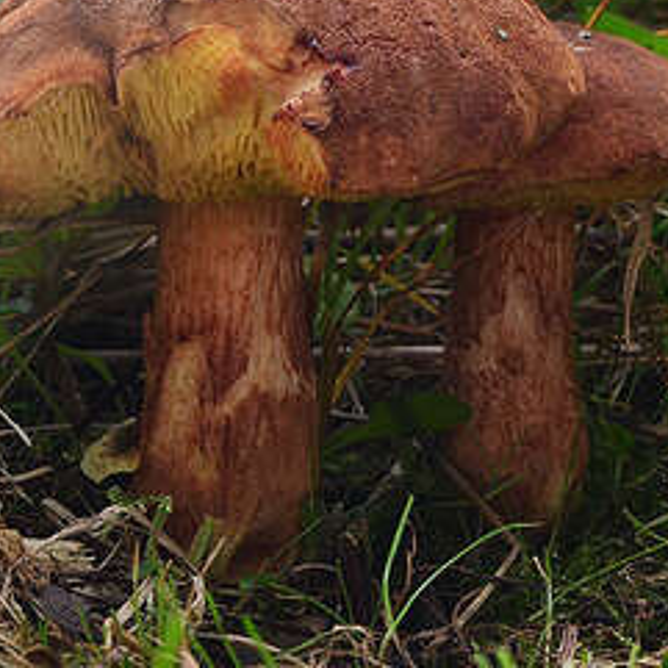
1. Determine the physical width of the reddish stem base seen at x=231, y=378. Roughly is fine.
about 19 mm
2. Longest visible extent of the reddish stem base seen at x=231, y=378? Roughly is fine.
about 44 mm
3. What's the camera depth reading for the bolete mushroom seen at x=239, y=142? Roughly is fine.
about 214 mm
